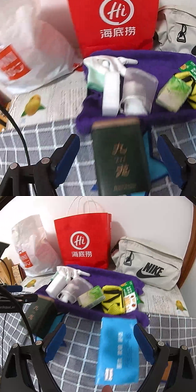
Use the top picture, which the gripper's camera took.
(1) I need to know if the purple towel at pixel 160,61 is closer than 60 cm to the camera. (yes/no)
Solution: Yes
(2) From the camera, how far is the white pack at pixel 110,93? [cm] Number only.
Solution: 22.0
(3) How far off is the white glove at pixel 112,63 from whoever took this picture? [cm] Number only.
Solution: 29.3
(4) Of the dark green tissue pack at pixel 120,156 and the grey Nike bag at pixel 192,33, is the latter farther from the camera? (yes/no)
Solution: Yes
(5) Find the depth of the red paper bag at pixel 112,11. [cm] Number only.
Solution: 24.5
